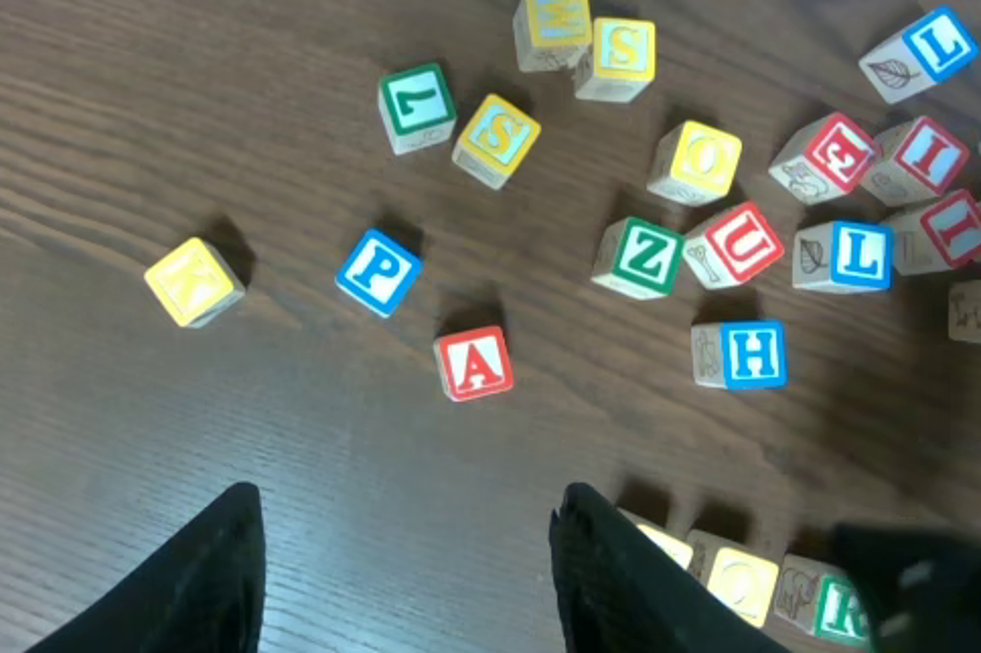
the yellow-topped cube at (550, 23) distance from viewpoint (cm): 31.5
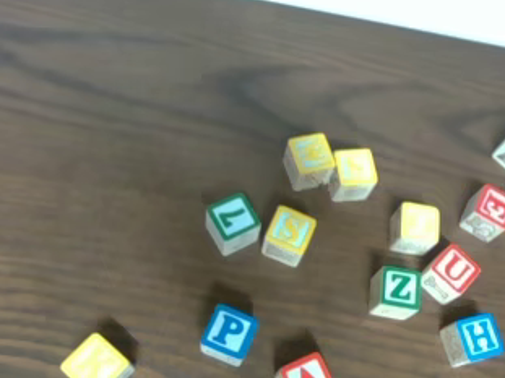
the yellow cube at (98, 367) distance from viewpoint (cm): 32.7
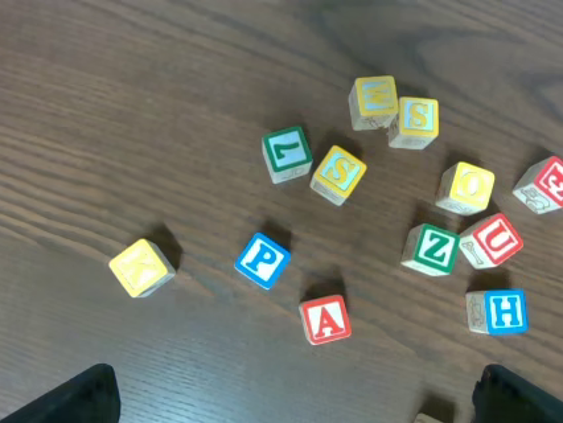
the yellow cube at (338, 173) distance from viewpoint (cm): 31.4
